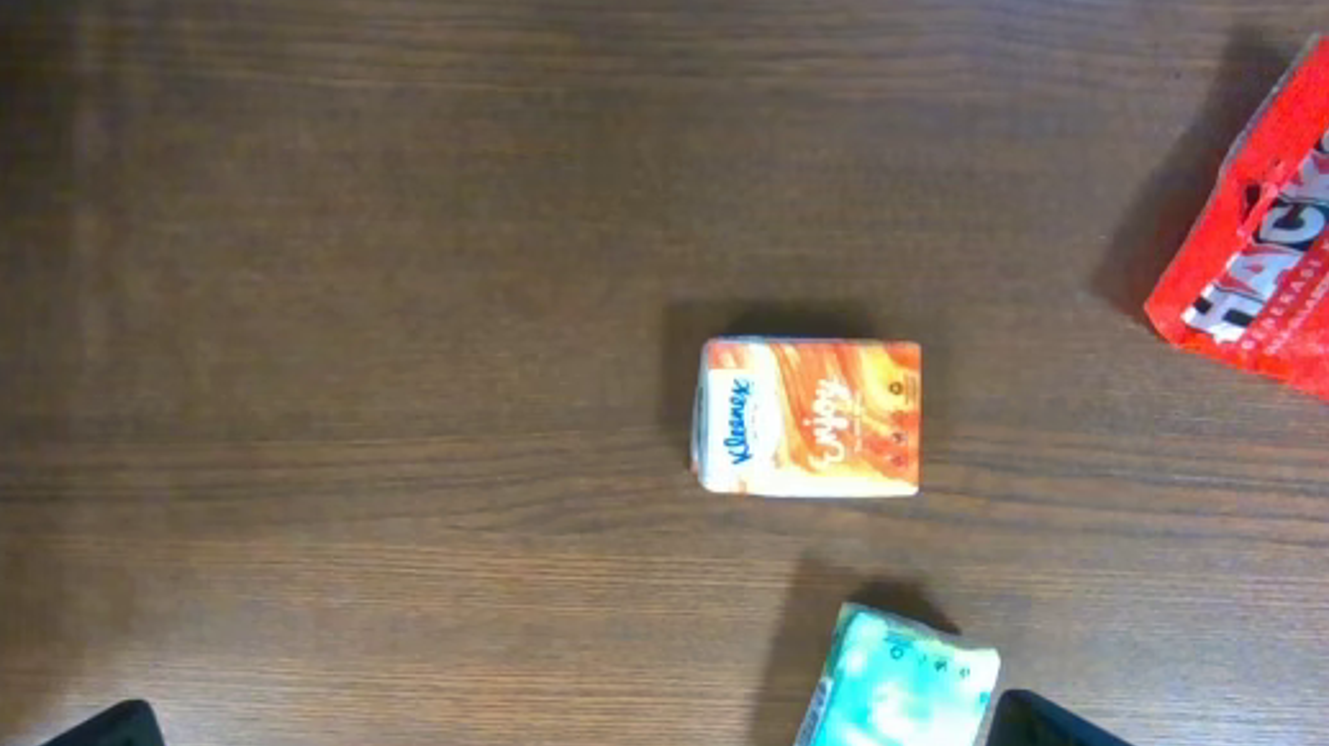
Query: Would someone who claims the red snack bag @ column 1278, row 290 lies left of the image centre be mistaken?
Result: Yes.
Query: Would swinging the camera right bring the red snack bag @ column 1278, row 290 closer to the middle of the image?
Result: Yes.
